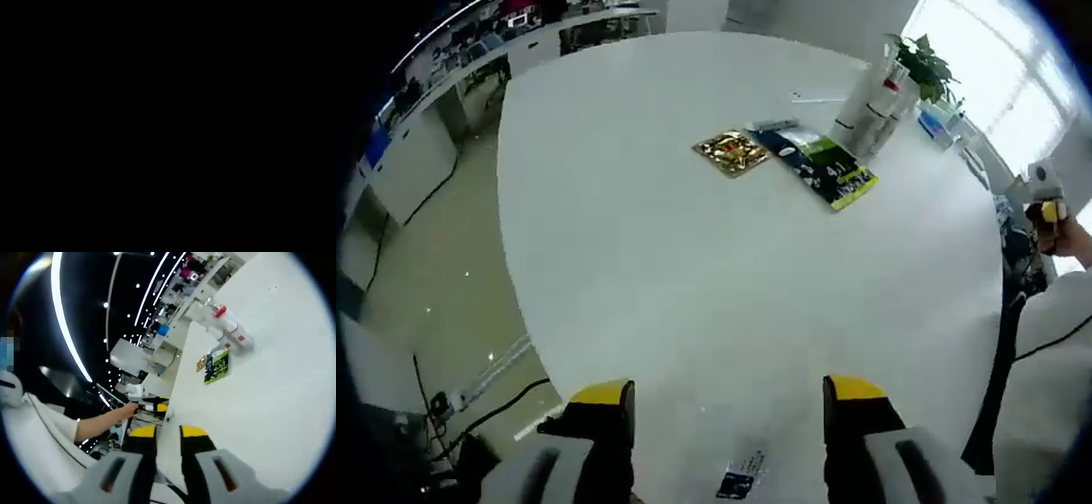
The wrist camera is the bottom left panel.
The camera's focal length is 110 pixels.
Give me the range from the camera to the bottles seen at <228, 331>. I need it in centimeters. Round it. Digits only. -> 22
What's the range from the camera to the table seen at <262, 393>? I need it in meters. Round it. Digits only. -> 0.16
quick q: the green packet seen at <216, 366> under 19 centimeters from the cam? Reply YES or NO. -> NO
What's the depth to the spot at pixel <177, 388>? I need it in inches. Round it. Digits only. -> 23
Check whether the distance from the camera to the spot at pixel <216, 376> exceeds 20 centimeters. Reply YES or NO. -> YES
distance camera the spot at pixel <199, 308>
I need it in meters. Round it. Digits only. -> 0.23
